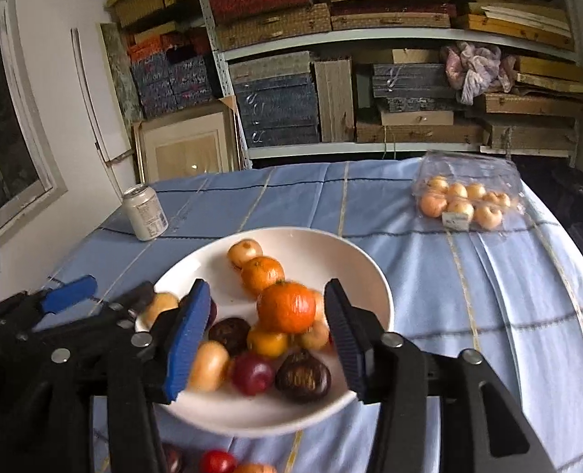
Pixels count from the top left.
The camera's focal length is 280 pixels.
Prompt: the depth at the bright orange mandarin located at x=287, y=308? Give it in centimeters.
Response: 20.4 cm

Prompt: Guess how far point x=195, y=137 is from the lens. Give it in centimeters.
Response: 127.1 cm

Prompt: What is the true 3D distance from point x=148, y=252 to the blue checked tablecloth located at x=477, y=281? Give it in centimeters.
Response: 47.2 cm

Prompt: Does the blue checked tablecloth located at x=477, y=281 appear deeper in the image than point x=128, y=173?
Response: no

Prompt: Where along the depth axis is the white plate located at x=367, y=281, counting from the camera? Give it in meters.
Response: 0.277 m

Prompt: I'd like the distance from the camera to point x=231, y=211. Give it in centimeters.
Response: 49.0 cm

